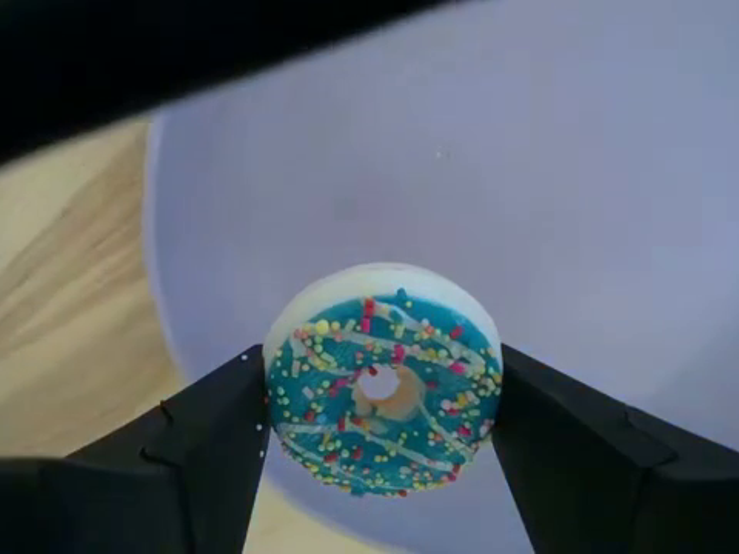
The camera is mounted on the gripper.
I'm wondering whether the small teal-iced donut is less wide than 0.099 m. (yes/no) yes
